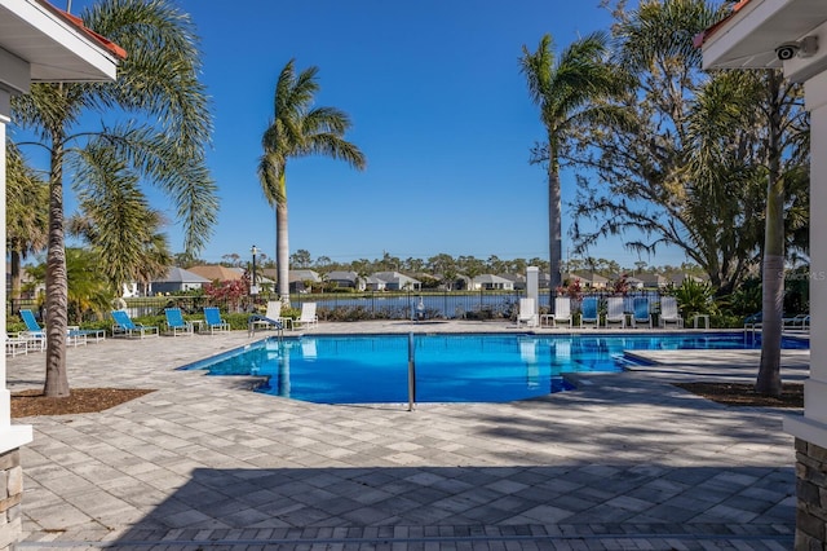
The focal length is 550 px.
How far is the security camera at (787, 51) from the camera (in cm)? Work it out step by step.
Edges: (775, 51), (798, 51)
Actual span ~ 12.1 cm
Apparent span = 798 - 775 = 23 px
Distance from the camera = focal length * actual span / apparent span = 550 * 12.1 / 23 = 289.3 cm
